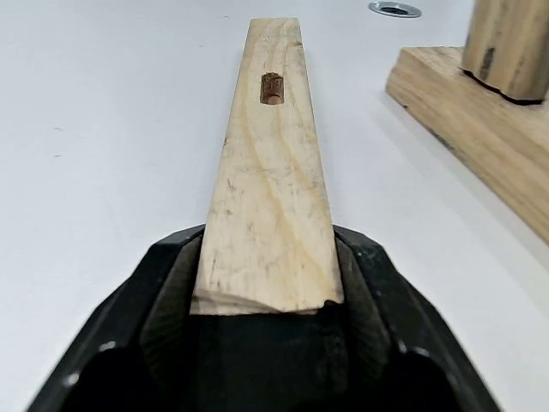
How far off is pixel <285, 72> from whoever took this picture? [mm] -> The camera is 142 mm from pixel <285, 72>.
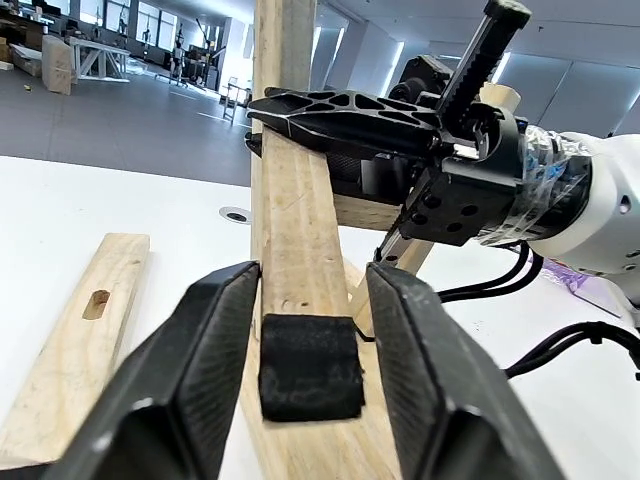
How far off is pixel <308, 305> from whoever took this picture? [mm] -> The camera is 91 mm from pixel <308, 305>.
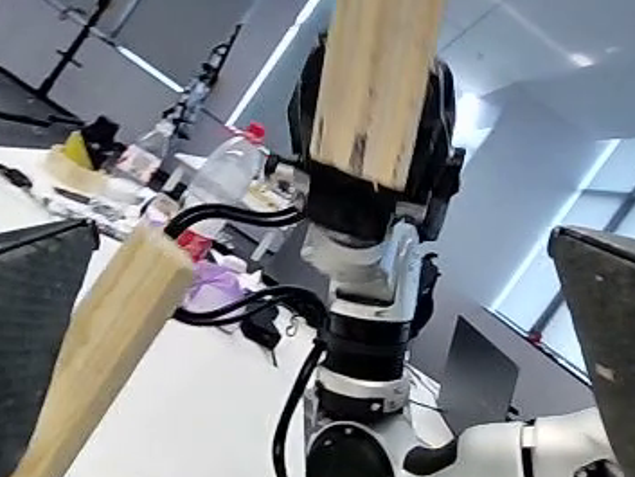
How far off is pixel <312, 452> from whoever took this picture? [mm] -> The camera is 383 mm from pixel <312, 452>.
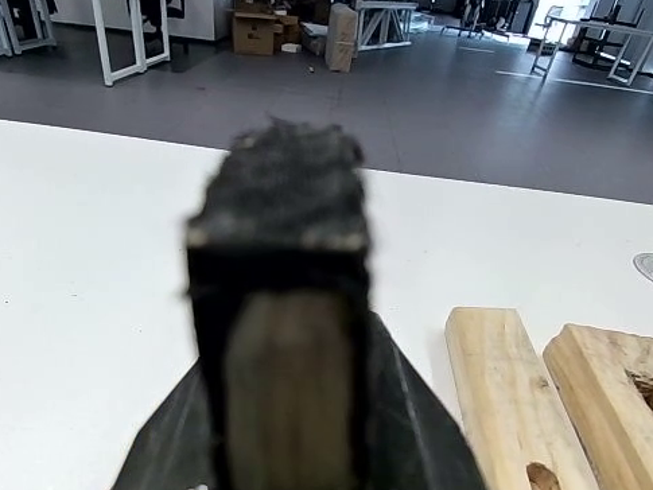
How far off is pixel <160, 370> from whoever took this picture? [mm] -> The camera is 188 mm from pixel <160, 370>.
